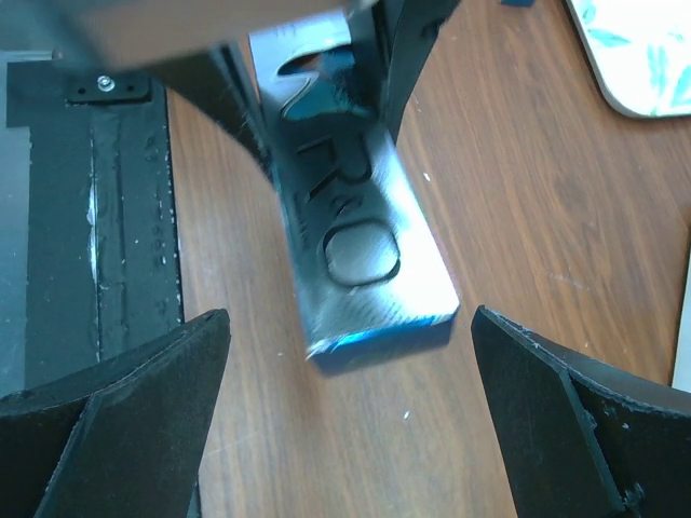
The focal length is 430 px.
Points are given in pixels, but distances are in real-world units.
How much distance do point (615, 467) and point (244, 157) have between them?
36.9cm

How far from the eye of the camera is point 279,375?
1.095 ft

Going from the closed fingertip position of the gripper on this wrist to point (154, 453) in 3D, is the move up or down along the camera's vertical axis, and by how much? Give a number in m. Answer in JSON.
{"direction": "down", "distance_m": 0.024}

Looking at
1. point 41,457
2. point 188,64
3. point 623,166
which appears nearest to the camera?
point 41,457

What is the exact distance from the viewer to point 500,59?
17.88 inches

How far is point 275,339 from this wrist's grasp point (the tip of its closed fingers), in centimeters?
20.5

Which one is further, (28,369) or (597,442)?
(28,369)

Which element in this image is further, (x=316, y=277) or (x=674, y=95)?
(x=674, y=95)

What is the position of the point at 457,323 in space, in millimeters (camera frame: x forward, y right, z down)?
(365, 89, 49)

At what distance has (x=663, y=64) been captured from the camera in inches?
18.76

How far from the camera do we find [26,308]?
12.48 inches

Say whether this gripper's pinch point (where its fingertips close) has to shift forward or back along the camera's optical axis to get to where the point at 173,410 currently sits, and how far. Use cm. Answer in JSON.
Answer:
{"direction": "back", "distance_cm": 4.6}

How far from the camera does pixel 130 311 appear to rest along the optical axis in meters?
0.33

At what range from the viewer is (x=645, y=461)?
6.1 centimetres

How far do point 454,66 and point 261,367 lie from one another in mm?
356

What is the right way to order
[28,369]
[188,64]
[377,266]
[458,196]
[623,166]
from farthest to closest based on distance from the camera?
[623,166] → [458,196] → [28,369] → [377,266] → [188,64]

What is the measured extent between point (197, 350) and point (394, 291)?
60 mm

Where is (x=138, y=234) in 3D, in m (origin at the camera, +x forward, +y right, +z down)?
(0.347, -0.177, -0.025)

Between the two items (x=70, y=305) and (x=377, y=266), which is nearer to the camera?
(x=377, y=266)

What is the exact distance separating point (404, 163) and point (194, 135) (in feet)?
0.64

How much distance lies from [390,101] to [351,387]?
0.24 m

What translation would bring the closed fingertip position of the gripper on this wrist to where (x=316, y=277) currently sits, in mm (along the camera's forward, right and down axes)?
(-13, -10, -14)

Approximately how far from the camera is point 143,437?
0.09 metres

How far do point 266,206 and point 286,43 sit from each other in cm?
19.6

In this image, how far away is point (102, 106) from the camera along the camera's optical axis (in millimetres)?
373

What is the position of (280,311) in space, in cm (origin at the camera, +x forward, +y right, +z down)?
(34.8, -6.0, 3.7)

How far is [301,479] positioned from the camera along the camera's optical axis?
0.32 meters
